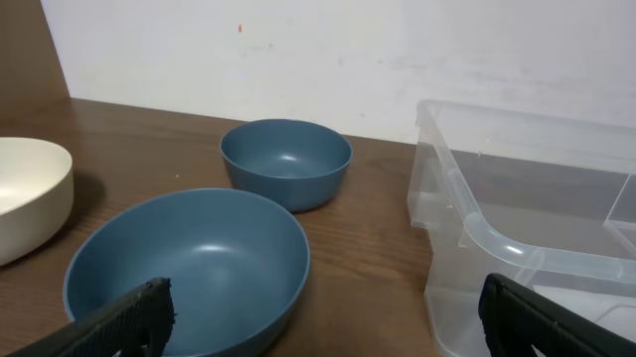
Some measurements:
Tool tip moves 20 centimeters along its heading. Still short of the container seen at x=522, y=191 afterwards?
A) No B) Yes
B
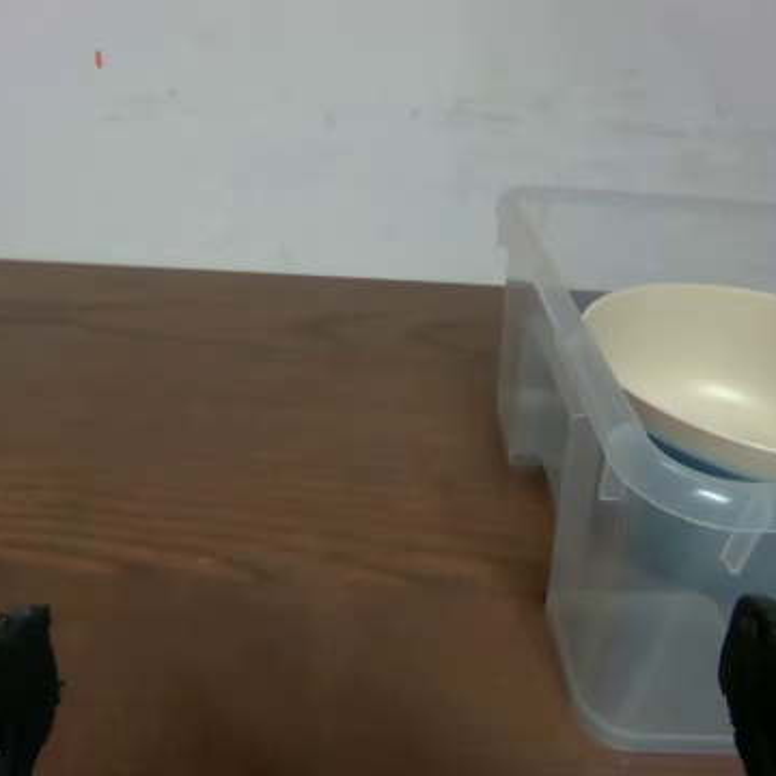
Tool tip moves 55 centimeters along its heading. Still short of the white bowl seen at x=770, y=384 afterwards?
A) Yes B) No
B
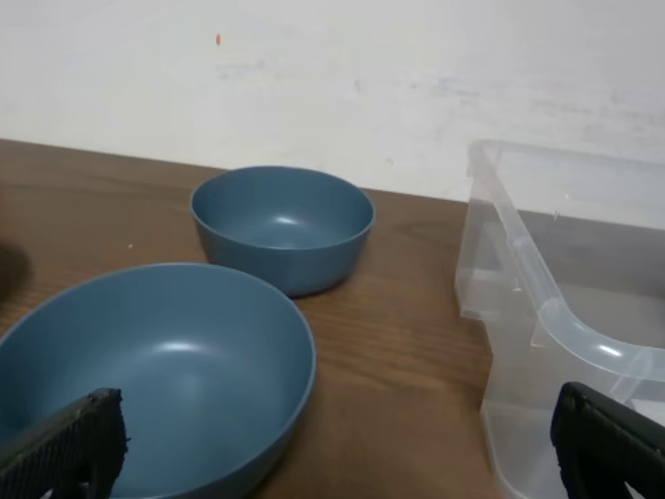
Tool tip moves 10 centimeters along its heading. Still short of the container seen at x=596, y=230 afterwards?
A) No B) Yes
B
